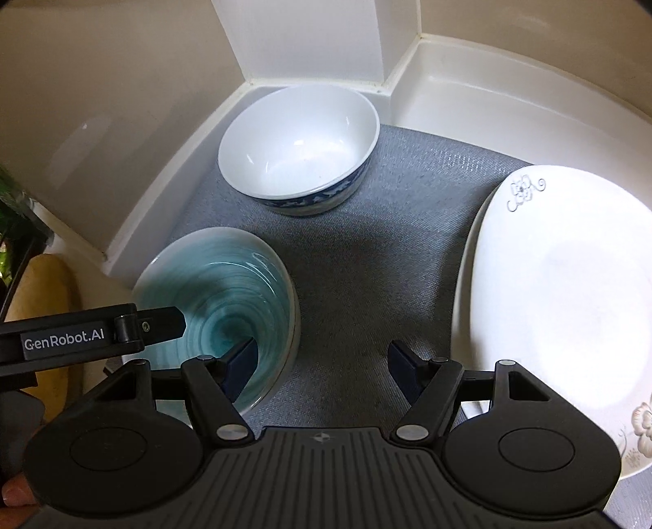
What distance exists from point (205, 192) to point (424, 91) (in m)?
0.268

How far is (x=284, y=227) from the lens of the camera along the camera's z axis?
0.228m

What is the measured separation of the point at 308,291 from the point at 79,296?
0.895ft

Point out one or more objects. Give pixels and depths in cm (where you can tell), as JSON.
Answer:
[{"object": "teal swirl bowl", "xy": [220, 280], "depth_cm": 20.0}, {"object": "white corner pillar", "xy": [309, 36], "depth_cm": 20.2}, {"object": "blue band", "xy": [313, 199]}]

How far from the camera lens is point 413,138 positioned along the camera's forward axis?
242 millimetres

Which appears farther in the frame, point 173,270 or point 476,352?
point 173,270

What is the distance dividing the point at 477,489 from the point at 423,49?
1.298 ft

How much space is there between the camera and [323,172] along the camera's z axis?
234 mm

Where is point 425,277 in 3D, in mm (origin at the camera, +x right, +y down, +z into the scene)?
(69, 5, 192)

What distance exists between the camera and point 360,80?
0.229 m

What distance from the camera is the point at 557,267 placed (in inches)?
6.32

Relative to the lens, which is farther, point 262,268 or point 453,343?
point 262,268

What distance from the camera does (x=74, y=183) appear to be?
0.157 metres

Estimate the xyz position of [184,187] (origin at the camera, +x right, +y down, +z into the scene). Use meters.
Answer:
(-0.120, -0.073, 0.243)

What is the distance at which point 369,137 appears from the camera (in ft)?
0.641

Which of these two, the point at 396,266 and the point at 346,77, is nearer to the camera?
the point at 396,266

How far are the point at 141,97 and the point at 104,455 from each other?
0.787ft

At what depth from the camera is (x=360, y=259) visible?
0.207m
